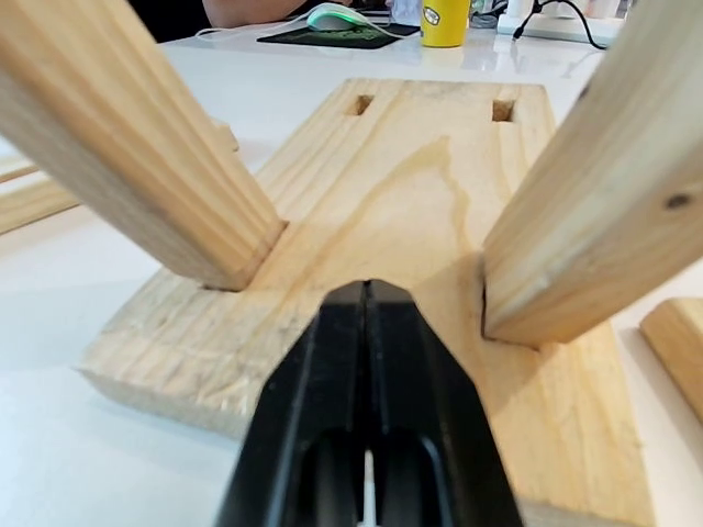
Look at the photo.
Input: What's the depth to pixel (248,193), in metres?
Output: 0.115 m
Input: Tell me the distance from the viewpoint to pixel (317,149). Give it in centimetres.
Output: 16.8 cm
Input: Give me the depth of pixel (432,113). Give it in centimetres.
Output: 18.4 cm
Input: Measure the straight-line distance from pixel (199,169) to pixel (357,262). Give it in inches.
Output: 2.2 in
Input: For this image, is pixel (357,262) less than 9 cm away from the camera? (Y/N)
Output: N
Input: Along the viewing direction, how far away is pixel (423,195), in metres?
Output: 0.138 m
